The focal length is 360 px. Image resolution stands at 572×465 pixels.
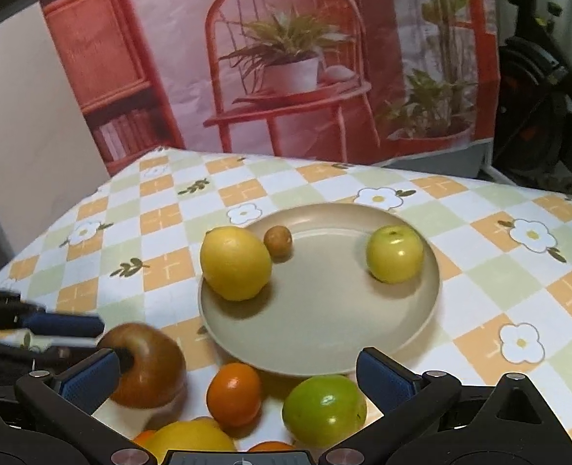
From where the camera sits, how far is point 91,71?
2.323 ft

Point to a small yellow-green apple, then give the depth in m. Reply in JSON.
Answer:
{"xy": [395, 254], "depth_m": 0.273}

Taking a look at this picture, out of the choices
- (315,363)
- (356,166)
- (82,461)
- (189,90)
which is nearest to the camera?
(82,461)

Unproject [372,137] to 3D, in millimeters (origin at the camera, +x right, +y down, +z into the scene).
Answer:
(256, -276, 1022)

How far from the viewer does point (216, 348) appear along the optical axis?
271 millimetres

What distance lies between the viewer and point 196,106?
0.840 m

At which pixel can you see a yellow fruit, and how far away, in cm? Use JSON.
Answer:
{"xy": [189, 440], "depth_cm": 15.2}

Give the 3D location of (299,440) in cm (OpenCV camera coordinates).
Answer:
(1.0, 11.6, 18.2)

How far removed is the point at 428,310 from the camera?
23.9 centimetres

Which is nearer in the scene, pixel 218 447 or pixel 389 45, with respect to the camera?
pixel 218 447

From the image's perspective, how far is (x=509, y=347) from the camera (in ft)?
0.733

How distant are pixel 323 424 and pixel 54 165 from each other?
4.118 feet

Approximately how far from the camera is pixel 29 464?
0.041 metres

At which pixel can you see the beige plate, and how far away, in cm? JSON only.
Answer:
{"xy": [319, 310], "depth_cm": 28.3}

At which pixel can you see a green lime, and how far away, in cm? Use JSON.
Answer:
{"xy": [324, 408], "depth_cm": 17.6}

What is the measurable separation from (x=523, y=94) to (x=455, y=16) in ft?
1.169

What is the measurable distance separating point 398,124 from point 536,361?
92.3 cm

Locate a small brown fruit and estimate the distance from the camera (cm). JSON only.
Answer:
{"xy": [278, 241], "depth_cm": 33.2}

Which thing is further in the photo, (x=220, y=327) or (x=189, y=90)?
(x=189, y=90)

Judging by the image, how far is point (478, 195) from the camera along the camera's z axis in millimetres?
386

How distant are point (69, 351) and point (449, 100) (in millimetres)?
1160

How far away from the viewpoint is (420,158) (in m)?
1.104

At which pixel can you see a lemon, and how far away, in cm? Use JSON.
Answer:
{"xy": [236, 263], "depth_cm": 27.7}
